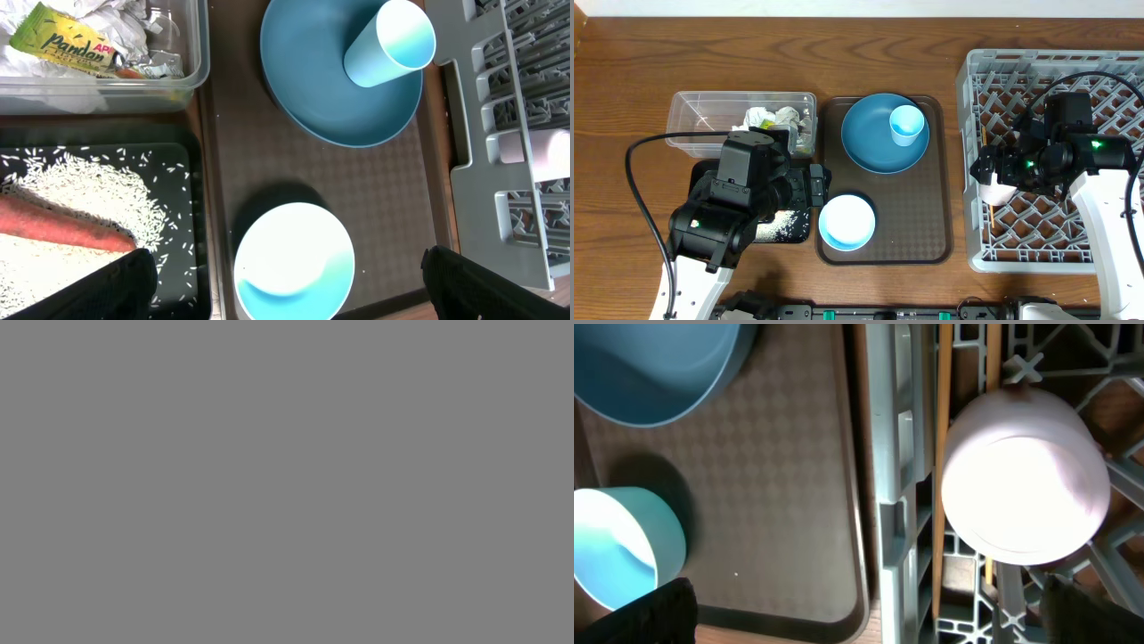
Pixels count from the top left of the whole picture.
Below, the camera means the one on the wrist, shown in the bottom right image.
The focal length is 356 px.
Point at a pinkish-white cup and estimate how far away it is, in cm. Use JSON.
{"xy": [1025, 485], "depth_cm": 12.3}
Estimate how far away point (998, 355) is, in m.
0.193
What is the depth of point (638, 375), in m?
0.295
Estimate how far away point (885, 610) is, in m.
0.167
